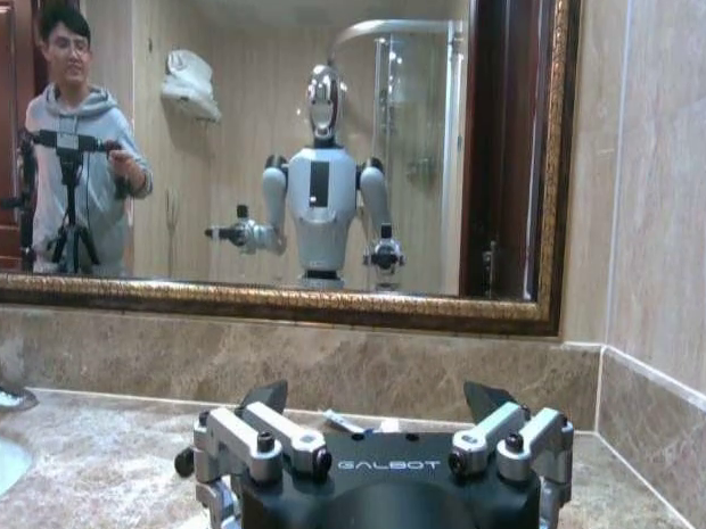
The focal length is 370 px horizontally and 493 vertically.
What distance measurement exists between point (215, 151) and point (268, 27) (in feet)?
2.470

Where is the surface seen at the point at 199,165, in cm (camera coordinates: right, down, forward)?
(-103.6, -50.2, 251.9)

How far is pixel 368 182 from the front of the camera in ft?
4.639

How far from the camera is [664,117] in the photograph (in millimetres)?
553

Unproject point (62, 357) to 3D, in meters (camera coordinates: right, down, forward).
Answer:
(-0.577, 0.139, 0.735)

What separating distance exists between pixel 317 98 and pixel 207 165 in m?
1.531

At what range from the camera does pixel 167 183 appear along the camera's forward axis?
2207mm

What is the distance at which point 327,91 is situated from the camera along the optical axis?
1368mm

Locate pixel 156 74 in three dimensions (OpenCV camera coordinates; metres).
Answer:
(-1.087, -0.789, 2.063)

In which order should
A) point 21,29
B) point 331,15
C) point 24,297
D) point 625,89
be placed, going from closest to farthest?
point 625,89 → point 24,297 → point 21,29 → point 331,15

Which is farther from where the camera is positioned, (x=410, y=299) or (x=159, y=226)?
(x=159, y=226)

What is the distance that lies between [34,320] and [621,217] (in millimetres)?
1114

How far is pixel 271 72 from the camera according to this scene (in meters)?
2.633

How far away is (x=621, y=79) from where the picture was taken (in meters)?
0.652

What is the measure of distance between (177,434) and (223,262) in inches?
82.38

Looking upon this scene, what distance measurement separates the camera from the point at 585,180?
2.191 feet

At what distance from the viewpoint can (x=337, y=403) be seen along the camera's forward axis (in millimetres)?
701

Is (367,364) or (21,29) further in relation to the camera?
(21,29)

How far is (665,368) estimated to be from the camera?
0.535 meters

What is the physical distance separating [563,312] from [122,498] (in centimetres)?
72.6

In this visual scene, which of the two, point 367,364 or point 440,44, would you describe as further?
point 440,44

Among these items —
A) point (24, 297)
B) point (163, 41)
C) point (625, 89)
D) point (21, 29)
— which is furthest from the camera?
point (163, 41)

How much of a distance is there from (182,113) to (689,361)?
2476 millimetres
